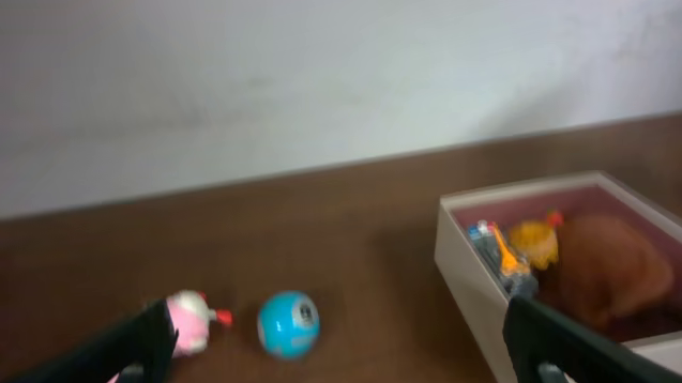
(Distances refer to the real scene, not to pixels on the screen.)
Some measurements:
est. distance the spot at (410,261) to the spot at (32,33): 59.5 cm
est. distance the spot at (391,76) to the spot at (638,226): 39.1 cm
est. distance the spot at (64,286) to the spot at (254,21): 44.5 cm
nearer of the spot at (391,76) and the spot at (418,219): the spot at (418,219)
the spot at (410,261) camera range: 43.4 cm
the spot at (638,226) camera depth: 34.2 cm
